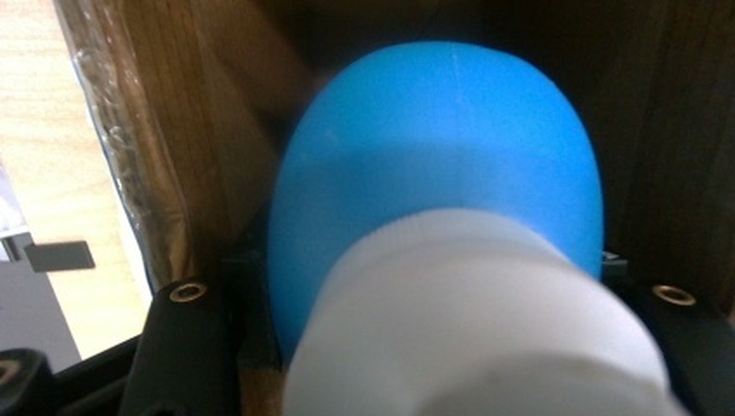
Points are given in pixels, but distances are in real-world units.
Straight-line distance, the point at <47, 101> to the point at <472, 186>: 27.0 cm.
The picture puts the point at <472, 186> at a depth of 7.8 cm.
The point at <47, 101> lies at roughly 22.7 cm from the camera.
